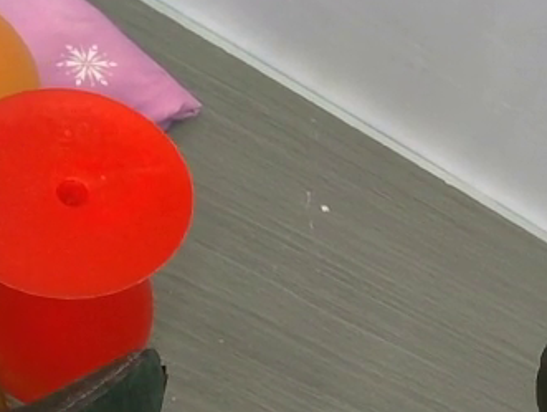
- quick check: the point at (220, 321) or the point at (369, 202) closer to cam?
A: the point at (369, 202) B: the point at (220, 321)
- B
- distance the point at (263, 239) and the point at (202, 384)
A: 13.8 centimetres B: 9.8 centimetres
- A
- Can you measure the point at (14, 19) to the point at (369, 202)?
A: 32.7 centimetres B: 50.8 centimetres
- A
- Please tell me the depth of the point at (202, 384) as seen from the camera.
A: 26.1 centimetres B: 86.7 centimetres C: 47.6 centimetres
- C
